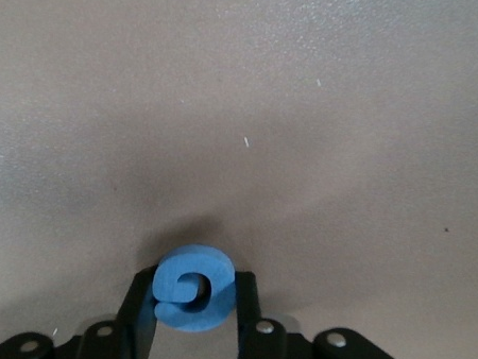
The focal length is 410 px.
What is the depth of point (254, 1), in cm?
14.2
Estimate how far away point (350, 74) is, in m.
0.14
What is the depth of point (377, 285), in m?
0.16
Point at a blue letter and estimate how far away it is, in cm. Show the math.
Position in the image: (190, 288)
Endpoints: (193, 244), (193, 331)
Size in pixels = 331 - 244 = 87 px
Actual size ≈ 3.2 cm
Depth = focal length * actual size / size in pixels = 410 * 3.2 / 87 = 15.1 cm
